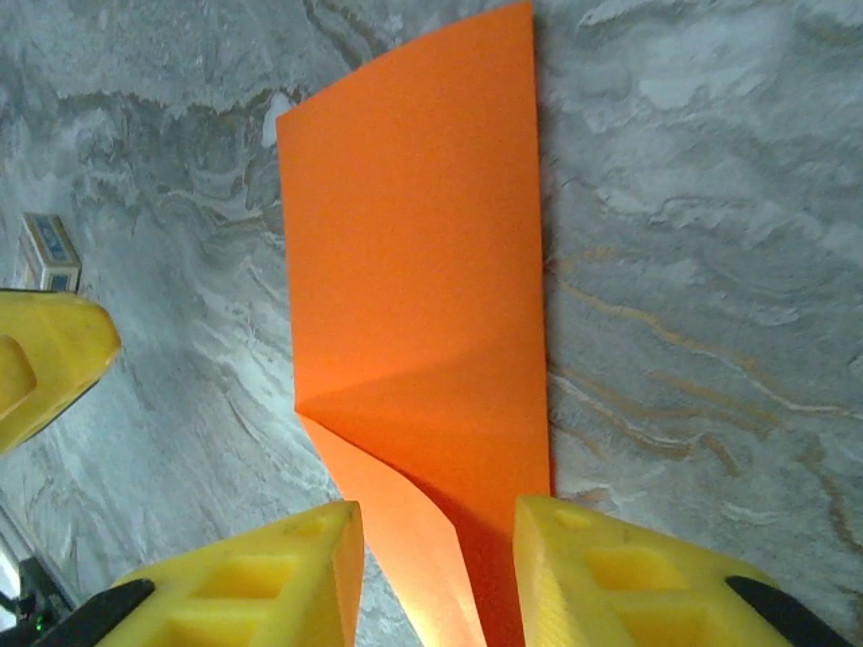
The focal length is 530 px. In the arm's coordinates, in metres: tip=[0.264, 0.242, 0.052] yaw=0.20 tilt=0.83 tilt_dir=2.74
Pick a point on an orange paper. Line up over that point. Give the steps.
Orange paper: at (409, 162)
Spot straight below the gripper: (539, 478)
Error right in the picture ~ -0.033 m
Error up in the picture ~ 0.076 m
Picture right, in the arm's axes = (cos(yaw), sin(yaw)) = (cos(0.20), sin(0.20)) = (0.980, 0.199)
Picture up, in the arm's axes = (-sin(yaw), cos(yaw)) = (-0.199, 0.980)
Move = error right * picture right + error up * picture up = -0.033 * (0.980, 0.199) + 0.076 * (-0.199, 0.980) = (-0.047, 0.068) m
Goal = tip + move = (0.264, 0.242) + (-0.047, 0.068) = (0.217, 0.310) m
Length of the move = sqrt((-0.047)**2 + 0.068**2) = 0.083 m
Lined up before moving (within 0.02 m)? 0.083 >= 0.02, so no
